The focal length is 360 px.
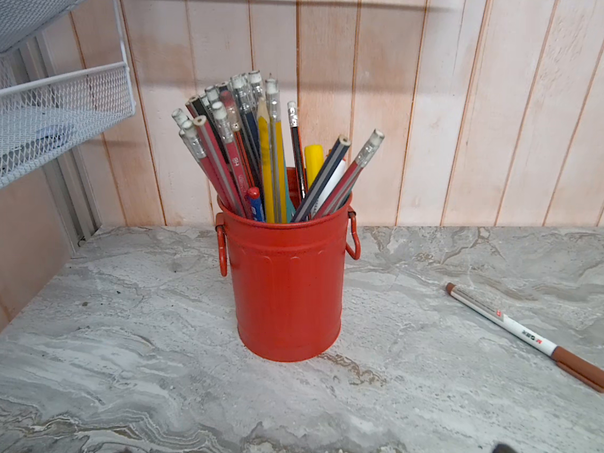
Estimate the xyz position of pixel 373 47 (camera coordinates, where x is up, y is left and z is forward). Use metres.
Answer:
(0.178, -0.078, 0.401)

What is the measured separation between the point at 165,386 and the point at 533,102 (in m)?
0.474

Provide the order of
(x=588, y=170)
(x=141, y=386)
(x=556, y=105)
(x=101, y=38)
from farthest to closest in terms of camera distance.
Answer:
(x=588, y=170) > (x=556, y=105) > (x=101, y=38) > (x=141, y=386)

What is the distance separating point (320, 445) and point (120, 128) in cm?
38.6

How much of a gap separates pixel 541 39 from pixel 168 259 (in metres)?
0.461

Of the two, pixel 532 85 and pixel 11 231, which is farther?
pixel 532 85

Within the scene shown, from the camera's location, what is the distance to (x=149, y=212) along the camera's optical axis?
0.467 meters

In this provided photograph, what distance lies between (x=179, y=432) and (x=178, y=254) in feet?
0.678

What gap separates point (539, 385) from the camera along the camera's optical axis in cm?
25.1

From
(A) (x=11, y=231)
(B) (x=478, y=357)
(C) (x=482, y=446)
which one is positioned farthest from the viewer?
(A) (x=11, y=231)

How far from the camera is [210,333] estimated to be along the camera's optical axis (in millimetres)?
295

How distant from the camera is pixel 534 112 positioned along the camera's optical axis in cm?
42.9

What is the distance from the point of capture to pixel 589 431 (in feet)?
0.724

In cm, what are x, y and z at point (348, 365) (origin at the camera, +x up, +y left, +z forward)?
(-10.1, -3.6, 26.7)

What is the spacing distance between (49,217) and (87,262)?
0.069 m

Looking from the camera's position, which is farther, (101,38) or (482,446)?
(101,38)

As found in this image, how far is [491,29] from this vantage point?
396 millimetres

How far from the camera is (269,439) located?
0.716ft

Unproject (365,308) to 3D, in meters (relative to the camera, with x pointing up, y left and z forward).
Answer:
(-0.072, -0.058, 0.322)

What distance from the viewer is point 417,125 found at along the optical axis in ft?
1.420

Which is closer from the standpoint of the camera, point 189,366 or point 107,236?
point 189,366

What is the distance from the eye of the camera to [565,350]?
0.874ft

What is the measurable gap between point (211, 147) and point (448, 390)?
0.221m
